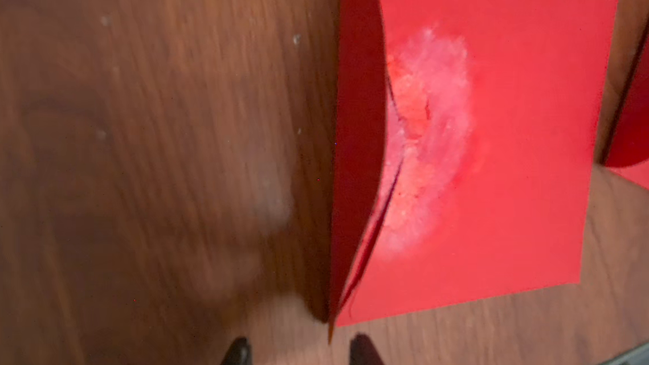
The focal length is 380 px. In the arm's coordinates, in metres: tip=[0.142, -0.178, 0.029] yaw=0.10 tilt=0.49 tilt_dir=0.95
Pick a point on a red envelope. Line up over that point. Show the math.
Red envelope: pixel (474, 51)
Spot straight below the gripper: (281, 302)
Gap right in the picture: about 0.065 m
Gap up in the picture: about 0.071 m
Picture right, in the arm's axes = (cos(yaw), sin(yaw)) = (cos(0.10), sin(0.10)) = (0.995, 0.100)
Picture up, in the arm's axes = (-sin(yaw), cos(yaw)) = (-0.100, 0.995)
Move = gap right * picture right + gap up * picture up = 0.065 * (0.995, 0.100) + 0.071 * (-0.100, 0.995) = (0.058, 0.077) m
Goal = tip + move = (0.142, -0.178) + (0.058, 0.077) = (0.200, -0.101) m
Distance to move = sqrt(0.058^2 + 0.077^2) = 0.096 m
Already lined up (within 0.02 m)? 0.096 >= 0.02, so no
